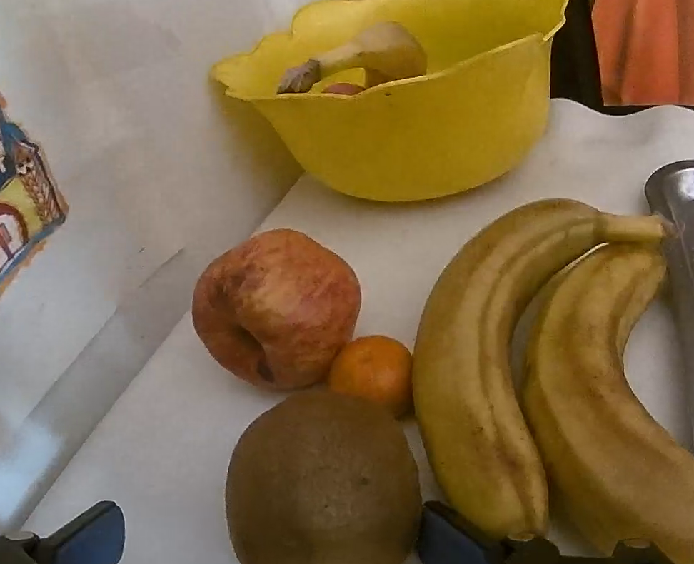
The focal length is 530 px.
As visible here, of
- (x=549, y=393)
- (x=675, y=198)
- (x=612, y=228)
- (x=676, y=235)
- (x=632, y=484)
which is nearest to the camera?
(x=632, y=484)

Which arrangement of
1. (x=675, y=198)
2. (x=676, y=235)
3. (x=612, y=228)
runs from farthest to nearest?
(x=675, y=198) > (x=676, y=235) > (x=612, y=228)

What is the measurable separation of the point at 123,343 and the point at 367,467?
18.6 centimetres

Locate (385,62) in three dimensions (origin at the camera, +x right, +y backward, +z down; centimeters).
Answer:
(2.1, -24.4, -10.7)

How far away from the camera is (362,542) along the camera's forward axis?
110 mm

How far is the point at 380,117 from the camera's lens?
242mm

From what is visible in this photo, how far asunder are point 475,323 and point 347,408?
2.51 inches

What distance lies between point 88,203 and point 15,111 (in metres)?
0.062

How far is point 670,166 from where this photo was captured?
0.259 meters

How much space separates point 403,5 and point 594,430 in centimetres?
34.2

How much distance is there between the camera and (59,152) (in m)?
0.225

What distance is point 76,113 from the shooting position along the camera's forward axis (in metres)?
0.234

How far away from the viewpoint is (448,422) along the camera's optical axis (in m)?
0.146

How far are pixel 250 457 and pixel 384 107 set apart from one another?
172 millimetres

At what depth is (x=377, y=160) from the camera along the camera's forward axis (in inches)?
10.79

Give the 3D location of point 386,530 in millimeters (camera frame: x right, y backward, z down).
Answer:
(10, -113, 56)

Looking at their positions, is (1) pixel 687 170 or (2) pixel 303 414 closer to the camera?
(2) pixel 303 414

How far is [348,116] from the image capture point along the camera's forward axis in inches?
9.62

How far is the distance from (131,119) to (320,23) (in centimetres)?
17.4

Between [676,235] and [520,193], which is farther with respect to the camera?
[520,193]

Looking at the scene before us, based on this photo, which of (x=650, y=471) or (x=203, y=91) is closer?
(x=650, y=471)

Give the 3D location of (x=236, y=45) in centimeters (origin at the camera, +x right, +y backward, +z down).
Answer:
(-7.2, -35.2, -17.2)

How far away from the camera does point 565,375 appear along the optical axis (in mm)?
146
